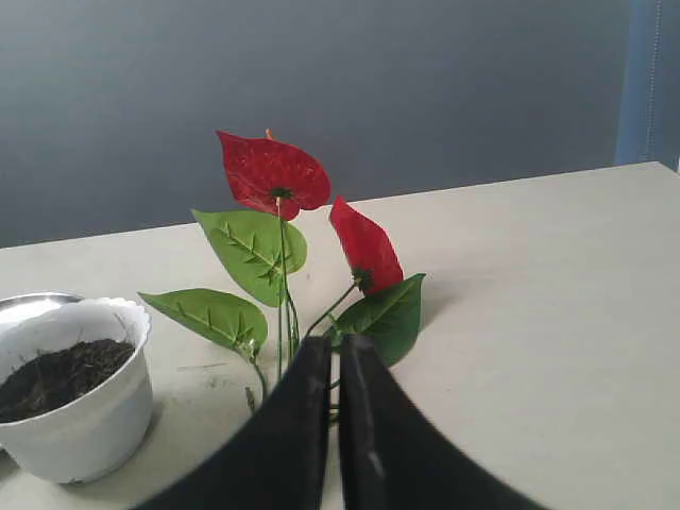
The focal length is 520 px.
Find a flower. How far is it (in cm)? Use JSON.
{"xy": [279, 175], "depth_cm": 45.4}
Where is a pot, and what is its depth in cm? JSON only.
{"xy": [75, 409], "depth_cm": 30.8}
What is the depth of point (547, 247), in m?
0.526
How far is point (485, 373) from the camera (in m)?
0.388
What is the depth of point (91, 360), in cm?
37.6
